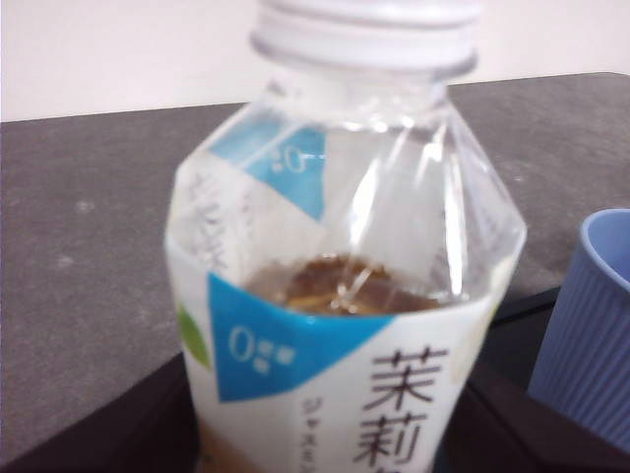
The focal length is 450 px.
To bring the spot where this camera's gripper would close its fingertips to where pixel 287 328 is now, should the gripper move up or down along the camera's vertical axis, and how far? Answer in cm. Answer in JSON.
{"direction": "up", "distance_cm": 1.7}

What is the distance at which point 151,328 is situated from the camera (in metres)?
0.28

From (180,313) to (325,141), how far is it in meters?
0.18

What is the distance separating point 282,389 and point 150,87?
0.54 m

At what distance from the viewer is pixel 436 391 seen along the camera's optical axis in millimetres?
71

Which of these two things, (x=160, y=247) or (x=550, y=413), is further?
(x=160, y=247)

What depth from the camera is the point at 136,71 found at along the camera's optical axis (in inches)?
20.08

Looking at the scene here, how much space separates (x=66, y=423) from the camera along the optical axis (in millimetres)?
222

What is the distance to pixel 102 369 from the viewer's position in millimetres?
249

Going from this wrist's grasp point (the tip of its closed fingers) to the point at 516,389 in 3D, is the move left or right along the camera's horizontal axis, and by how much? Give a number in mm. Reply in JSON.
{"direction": "right", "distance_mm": 37}

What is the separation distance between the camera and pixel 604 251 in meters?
0.21

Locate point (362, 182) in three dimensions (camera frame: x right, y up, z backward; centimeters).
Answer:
(2.0, 2.8, -22.6)

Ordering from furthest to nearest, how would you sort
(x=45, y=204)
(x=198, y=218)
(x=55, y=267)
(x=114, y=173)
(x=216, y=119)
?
(x=216, y=119) → (x=114, y=173) → (x=45, y=204) → (x=55, y=267) → (x=198, y=218)

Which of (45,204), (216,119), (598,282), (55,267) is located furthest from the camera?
(216,119)

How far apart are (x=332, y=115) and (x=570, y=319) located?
159 mm

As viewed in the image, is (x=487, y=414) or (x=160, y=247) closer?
(x=487, y=414)

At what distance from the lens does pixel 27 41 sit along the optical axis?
17.66 inches

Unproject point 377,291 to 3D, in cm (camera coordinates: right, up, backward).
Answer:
(2.0, -2.0, -16.3)

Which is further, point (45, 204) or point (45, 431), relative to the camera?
point (45, 204)

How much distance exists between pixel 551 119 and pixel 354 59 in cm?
50.1

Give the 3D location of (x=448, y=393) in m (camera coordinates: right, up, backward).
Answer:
(0.021, -0.026, -0.074)

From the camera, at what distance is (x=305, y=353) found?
2.42 inches

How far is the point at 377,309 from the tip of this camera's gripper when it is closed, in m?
0.04

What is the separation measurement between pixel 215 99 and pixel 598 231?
48.1cm

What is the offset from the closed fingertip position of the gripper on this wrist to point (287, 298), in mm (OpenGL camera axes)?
(-13, 9, -30)

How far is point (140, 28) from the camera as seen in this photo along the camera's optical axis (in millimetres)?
487

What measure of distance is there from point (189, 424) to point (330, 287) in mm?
71
